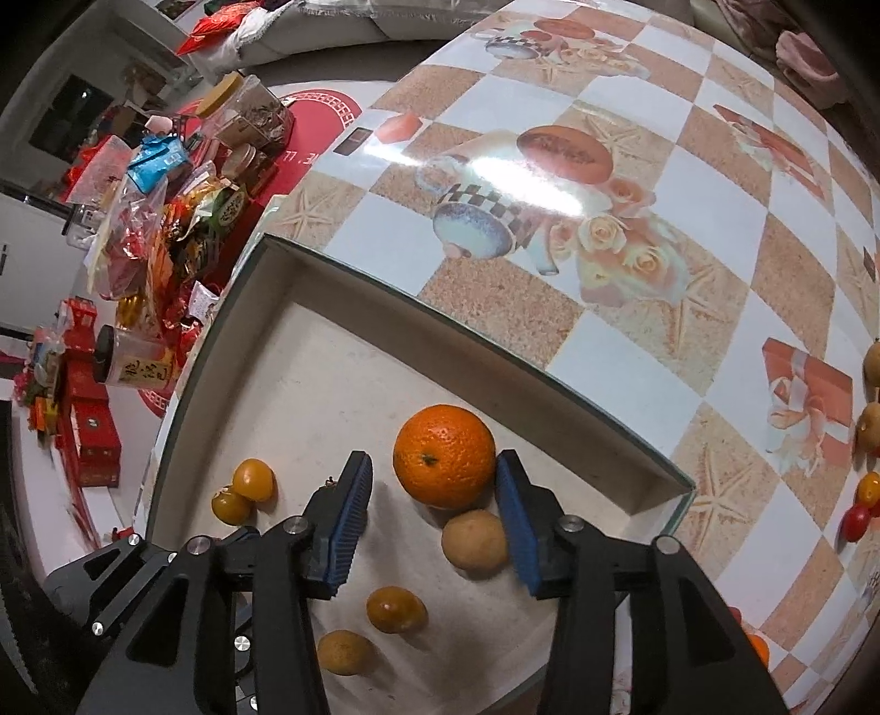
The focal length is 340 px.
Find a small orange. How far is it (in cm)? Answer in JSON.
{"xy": [444, 447], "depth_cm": 10.0}
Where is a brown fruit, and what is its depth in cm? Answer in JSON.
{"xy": [395, 609], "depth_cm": 11.0}
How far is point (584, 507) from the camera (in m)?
0.115
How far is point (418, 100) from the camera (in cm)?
16.9
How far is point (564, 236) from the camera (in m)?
0.133
